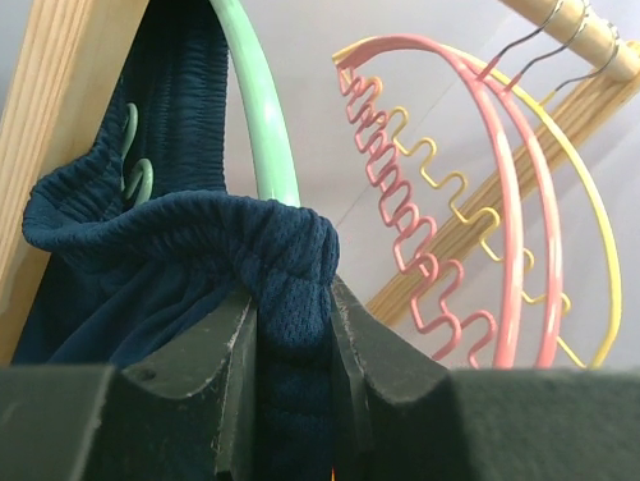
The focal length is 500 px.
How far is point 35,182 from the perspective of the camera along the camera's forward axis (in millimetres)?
188

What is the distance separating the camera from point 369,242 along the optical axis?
89.0 cm

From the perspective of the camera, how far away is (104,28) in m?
0.159

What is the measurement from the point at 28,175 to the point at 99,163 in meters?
0.027

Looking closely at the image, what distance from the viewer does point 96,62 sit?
166 millimetres

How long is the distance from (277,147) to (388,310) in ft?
1.954

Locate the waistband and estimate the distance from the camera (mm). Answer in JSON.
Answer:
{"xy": [284, 334], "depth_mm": 110}

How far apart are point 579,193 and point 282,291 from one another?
2.103ft

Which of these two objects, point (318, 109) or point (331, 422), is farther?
point (318, 109)

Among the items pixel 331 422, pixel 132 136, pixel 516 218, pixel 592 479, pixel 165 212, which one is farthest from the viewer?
pixel 516 218

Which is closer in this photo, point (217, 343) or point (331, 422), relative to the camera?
point (217, 343)

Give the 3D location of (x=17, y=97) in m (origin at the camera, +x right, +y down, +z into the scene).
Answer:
(-0.121, -0.057, 0.191)

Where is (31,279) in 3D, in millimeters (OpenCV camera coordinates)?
(-130, 18, 220)

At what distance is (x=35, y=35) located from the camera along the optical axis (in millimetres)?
178

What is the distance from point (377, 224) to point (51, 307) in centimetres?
69.6

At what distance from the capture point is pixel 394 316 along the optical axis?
2.327 feet

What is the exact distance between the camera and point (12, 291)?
0.219 metres

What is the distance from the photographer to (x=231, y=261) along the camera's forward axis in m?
0.127
